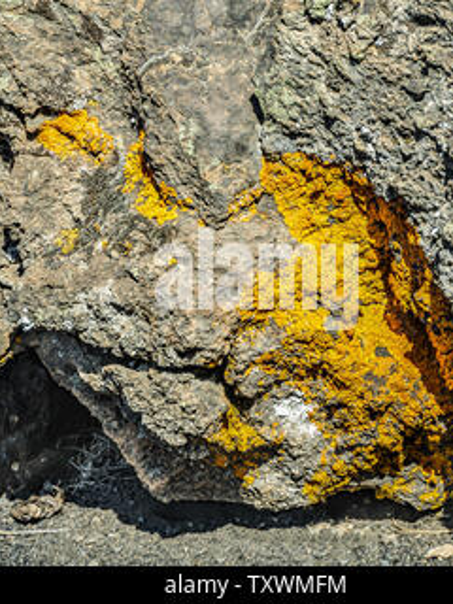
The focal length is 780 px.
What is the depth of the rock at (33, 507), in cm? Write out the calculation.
Opposite edges: (11, 517), (65, 497)
Real size ≈ 23.8 cm
Apparent size = √((65 - 11)² + (517 - 497)²) = 58 px
Depth = focal length × real size / apparent size = 780 × 23.8 / 58 = 320.1 cm
